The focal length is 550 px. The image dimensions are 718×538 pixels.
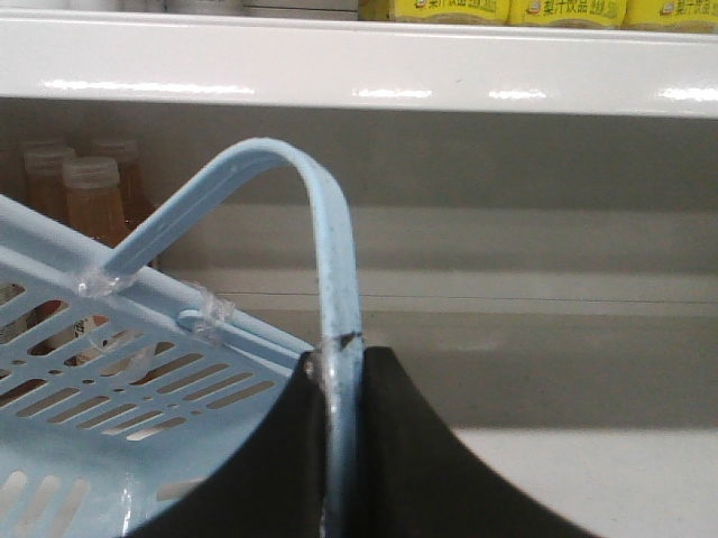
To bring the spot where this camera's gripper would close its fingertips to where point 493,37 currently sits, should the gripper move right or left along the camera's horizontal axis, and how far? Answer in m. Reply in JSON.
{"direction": "right", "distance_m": 0.055}

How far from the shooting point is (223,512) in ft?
0.202

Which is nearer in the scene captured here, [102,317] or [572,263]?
[102,317]

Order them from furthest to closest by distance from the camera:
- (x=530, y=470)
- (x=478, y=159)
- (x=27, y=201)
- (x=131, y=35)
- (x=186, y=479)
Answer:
(x=478, y=159), (x=27, y=201), (x=530, y=470), (x=186, y=479), (x=131, y=35)

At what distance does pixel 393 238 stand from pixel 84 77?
436 millimetres

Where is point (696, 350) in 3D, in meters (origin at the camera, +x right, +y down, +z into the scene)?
(0.385, 0.116, 0.616)

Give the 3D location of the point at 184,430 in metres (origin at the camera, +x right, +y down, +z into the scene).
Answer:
(-0.087, 0.100, 0.297)

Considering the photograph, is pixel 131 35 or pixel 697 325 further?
pixel 697 325

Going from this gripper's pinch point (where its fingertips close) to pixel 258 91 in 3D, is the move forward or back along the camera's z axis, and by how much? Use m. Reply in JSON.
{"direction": "forward", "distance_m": 0.089}

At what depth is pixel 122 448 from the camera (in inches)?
12.64

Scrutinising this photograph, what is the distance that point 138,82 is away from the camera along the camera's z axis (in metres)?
0.208

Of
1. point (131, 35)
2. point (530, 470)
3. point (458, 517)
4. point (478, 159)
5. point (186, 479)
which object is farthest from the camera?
point (478, 159)

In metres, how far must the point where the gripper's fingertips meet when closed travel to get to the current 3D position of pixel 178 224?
0.087

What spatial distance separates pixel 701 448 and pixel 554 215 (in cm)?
25.8

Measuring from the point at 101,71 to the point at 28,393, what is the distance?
6.49 inches

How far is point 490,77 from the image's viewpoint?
0.211 meters

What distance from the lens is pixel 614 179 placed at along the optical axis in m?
0.593

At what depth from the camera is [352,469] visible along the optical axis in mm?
103

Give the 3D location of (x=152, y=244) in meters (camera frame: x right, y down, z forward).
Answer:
(-0.067, 0.000, 0.191)

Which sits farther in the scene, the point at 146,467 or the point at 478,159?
the point at 478,159

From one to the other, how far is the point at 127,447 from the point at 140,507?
0.040 meters

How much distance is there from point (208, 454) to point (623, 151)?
1.651 feet

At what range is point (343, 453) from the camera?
100mm

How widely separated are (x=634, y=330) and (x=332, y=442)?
652mm

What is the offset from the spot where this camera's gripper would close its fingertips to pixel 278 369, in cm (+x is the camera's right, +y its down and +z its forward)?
(-3.3, 2.9, 14.2)

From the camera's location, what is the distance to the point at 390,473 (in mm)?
74

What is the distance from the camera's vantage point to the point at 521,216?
1.988 feet
